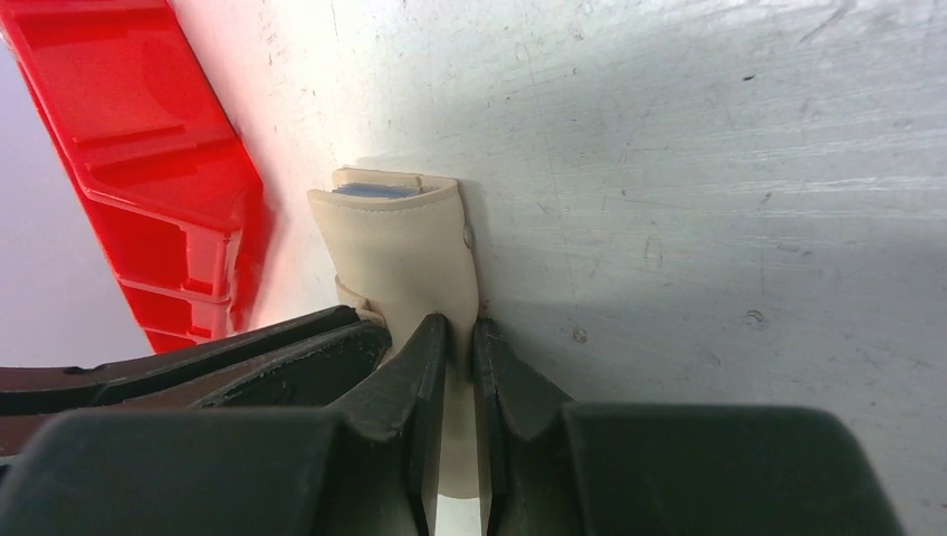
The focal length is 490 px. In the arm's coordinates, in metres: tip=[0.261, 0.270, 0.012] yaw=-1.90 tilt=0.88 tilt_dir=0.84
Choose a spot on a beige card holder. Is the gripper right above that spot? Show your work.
Beige card holder: at (402, 257)
Where the gripper would land: (476, 317)
Offset right in the picture ≈ -0.017 m
Offset up in the picture ≈ 0.019 m
Picture right, in the arm's axes = (cos(yaw), sin(yaw)) = (cos(-1.90), sin(-1.90)) = (-0.323, -0.946)
Picture up, in the arm's axes = (-sin(yaw), cos(yaw)) = (0.946, -0.323)
Move = offset right × picture right + offset up × picture up = -0.017 × (-0.323, -0.946) + 0.019 × (0.946, -0.323) = (0.023, 0.010) m
New position = tip + move = (0.261, 0.270) + (0.023, 0.010) = (0.284, 0.280) m
Length of the move = √(0.023² + 0.010²) = 0.025 m
Lined up (within 0.02 m)? 0.025 ≥ 0.02, so no
